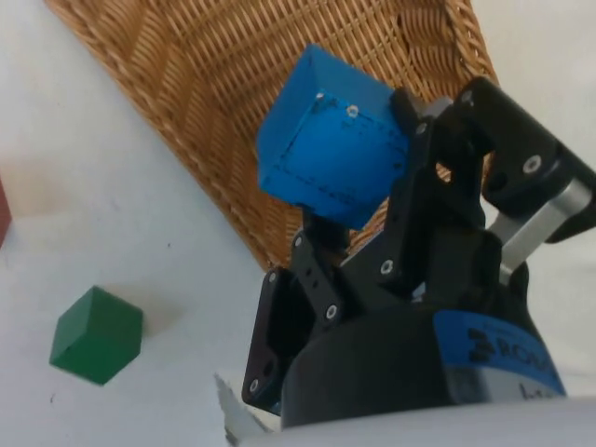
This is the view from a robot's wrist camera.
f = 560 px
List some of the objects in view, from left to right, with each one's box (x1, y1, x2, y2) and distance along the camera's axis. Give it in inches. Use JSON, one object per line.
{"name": "red block", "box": [0, 181, 12, 247], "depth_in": 16.0}
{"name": "brown wicker basket", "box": [47, 0, 495, 267], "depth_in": 14.3}
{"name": "green cube", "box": [49, 287, 142, 385], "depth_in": 17.2}

